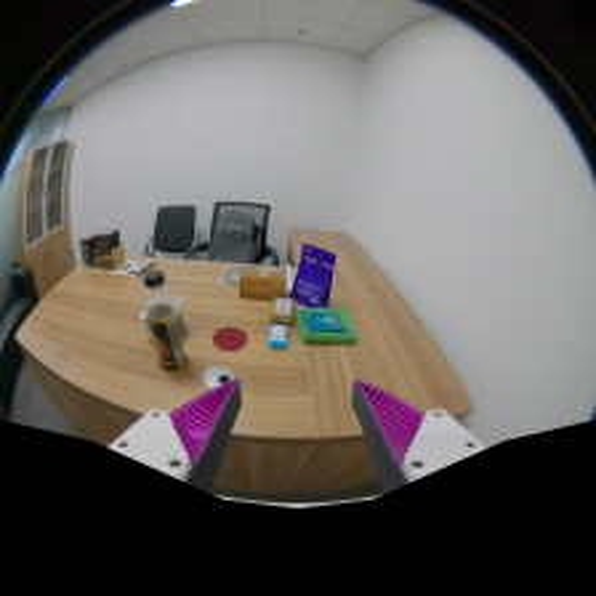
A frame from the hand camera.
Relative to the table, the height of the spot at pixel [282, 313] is 3 cm.
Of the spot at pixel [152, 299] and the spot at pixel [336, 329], the spot at pixel [336, 329] is lower.
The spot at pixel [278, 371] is 0 cm above the table.
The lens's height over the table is 42 cm.
